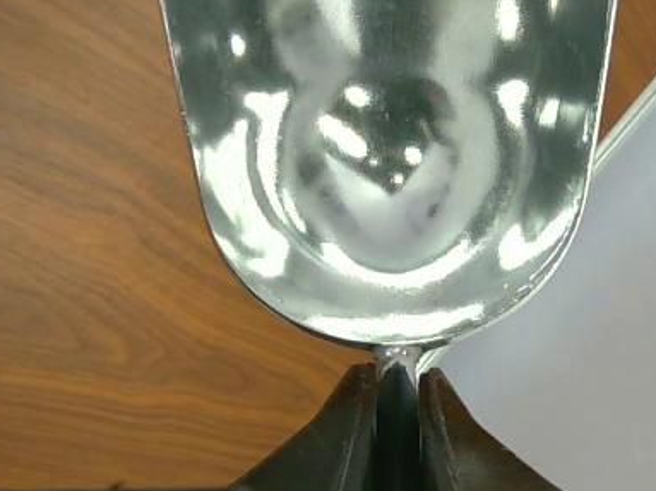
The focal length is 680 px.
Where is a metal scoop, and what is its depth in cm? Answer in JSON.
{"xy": [389, 38], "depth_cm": 9.3}
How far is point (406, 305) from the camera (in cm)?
11.1
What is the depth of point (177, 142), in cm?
33.7
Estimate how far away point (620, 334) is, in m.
0.495
